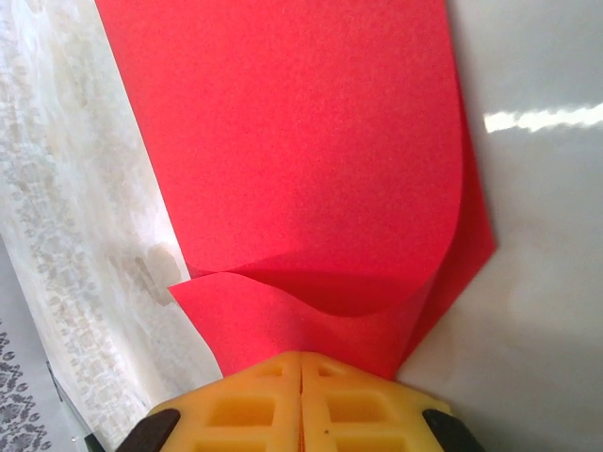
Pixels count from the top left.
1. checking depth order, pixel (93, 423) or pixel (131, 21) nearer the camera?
pixel (131, 21)
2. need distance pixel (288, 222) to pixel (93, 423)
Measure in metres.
0.446 m
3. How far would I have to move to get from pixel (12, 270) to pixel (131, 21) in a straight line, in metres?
0.583 m
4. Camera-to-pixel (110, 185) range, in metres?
0.150 m
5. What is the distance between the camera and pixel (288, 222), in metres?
0.082 m
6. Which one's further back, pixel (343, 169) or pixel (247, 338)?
pixel (247, 338)
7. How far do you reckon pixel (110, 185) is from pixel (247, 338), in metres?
0.090 m
